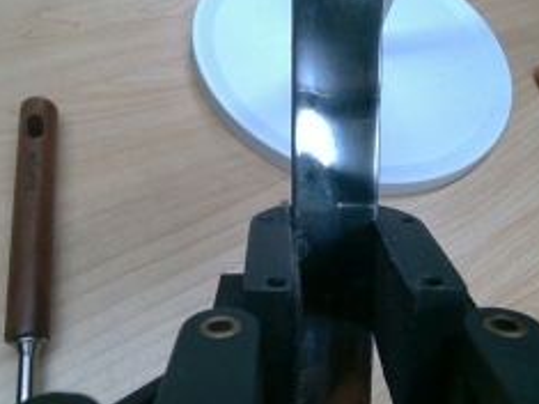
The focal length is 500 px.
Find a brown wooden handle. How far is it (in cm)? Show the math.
Pixel: (30, 239)
Endpoints: (12, 218), (53, 220)
Size in pixels = √((53 − 12)² + (220 − 218)²) = 41 px
Real size ≈ 1.7 cm
Distance = focal length × real size / size in pixels = 500 × 1.7 / 41 = 20.7 cm
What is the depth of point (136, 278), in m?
0.233
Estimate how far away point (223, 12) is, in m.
0.311
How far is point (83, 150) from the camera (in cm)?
26.0
